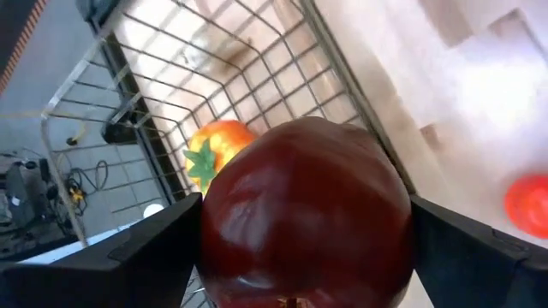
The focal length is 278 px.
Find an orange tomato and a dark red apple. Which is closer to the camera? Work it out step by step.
Orange tomato: pixel (219, 146), depth ≈ 24.5 cm
Dark red apple: pixel (304, 209), depth ≈ 7.3 cm
Comparison: 7.3 < 24.5
Closer: dark red apple
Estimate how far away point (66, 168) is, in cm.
222.2
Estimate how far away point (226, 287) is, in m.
0.08
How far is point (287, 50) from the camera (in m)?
0.27
